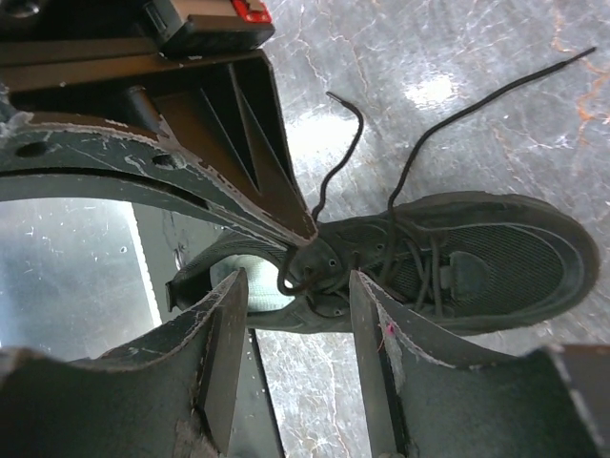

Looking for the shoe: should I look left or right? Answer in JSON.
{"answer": "right"}
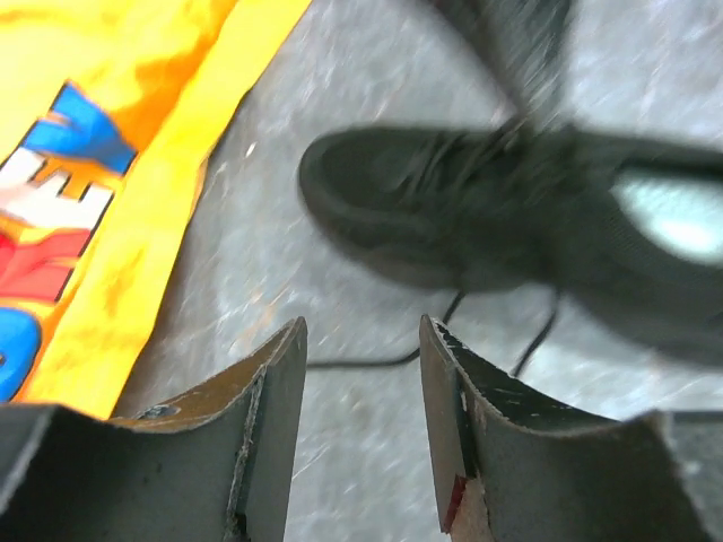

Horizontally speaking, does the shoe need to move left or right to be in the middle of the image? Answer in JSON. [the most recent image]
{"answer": "left"}
